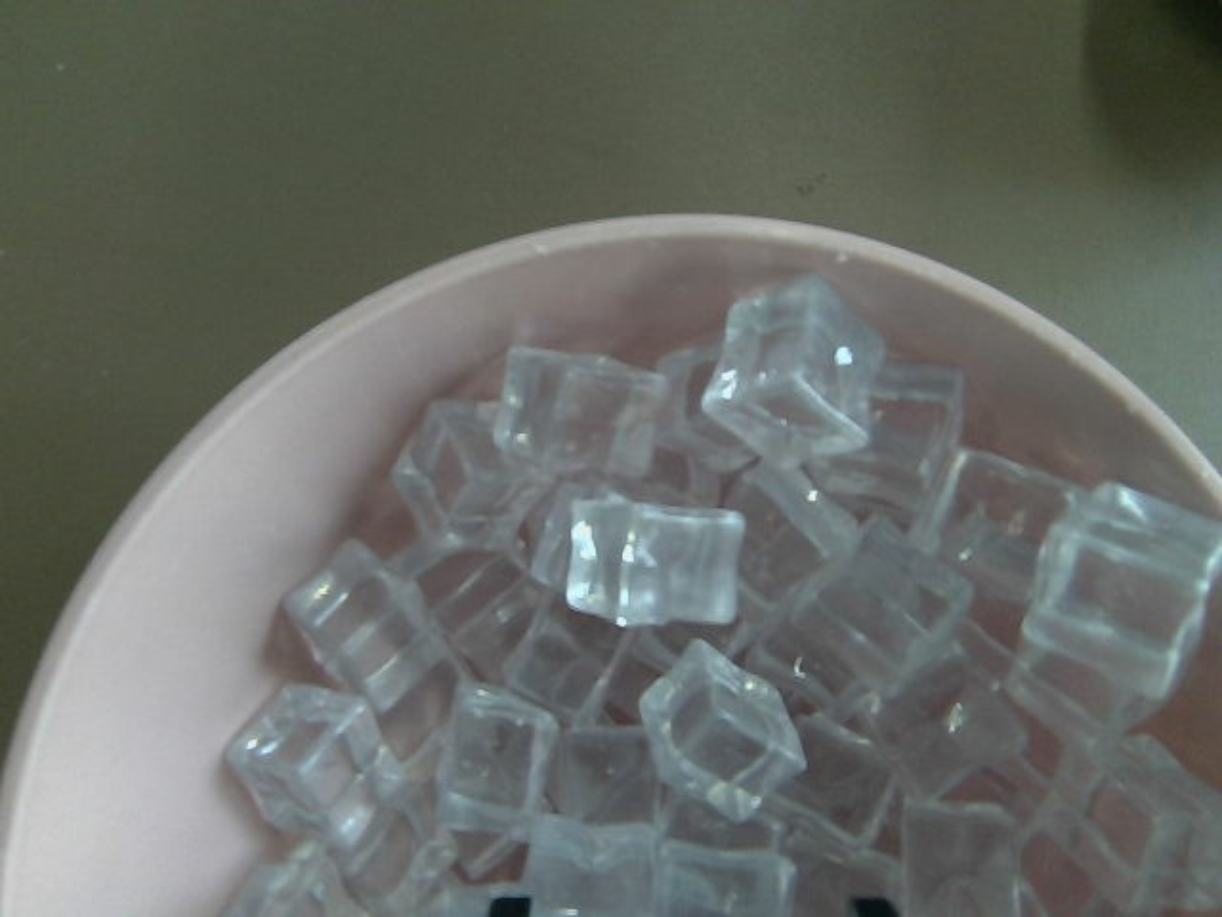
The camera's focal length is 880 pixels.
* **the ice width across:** 3.1 centimetres
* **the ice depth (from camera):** 16.1 centimetres
